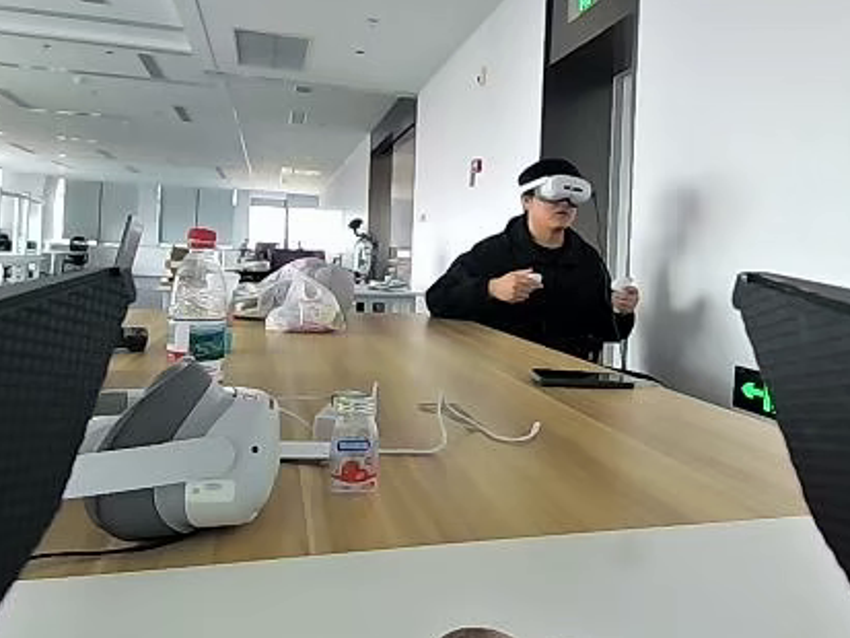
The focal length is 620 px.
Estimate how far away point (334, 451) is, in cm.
51.6
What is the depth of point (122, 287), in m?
0.08
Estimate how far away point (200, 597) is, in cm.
34.7
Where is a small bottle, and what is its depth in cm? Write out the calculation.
Location: (352, 457)
Endpoints: (353, 394), (353, 492)
Size in pixels = 492 − 394 = 98 px
Physical size ≈ 7.9 cm
Depth = focal length × physical size ÷ size in pixels = 620 × 7.9 ÷ 98 = 50.0 cm
